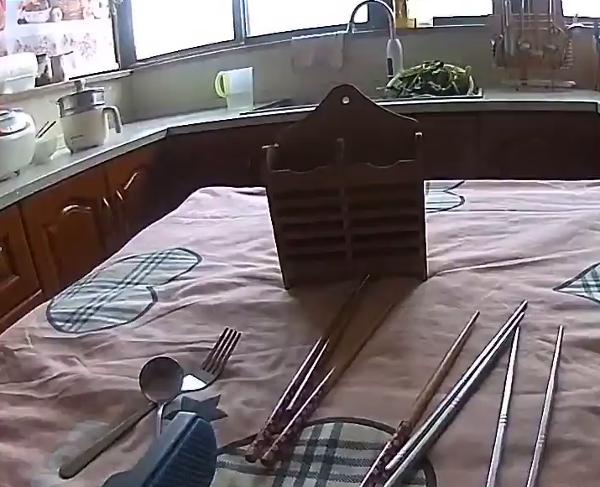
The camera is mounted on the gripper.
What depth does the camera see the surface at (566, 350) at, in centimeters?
32.8 centimeters
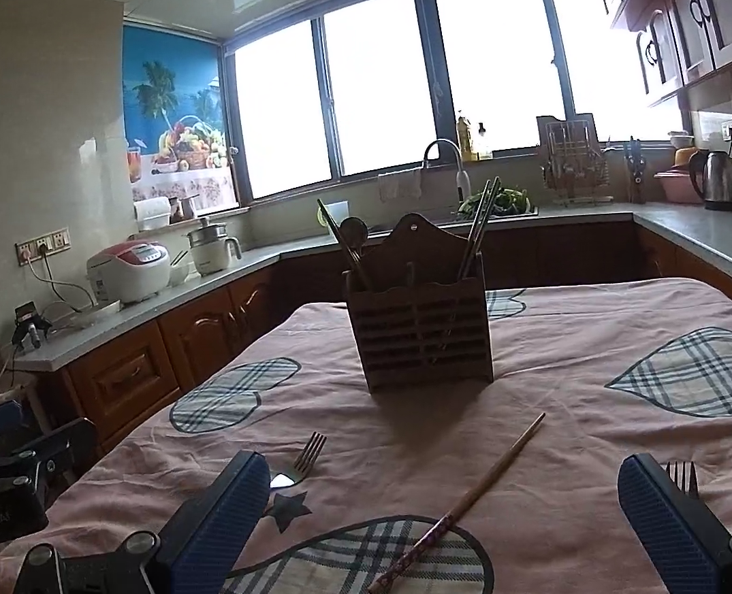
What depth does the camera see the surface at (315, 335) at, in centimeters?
70.3 centimeters
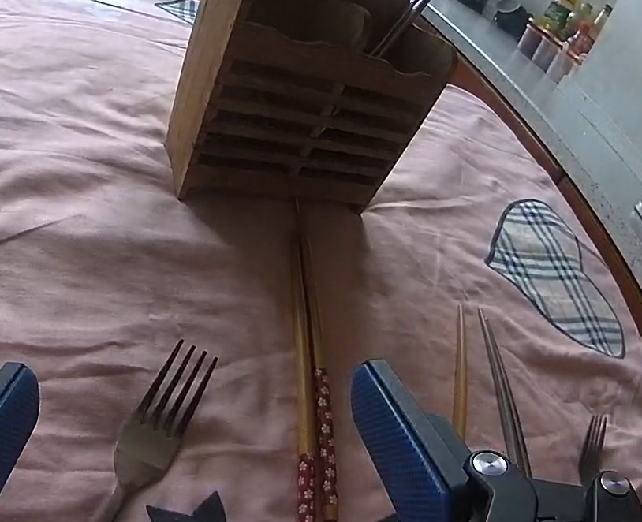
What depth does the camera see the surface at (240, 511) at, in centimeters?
17.5 centimeters
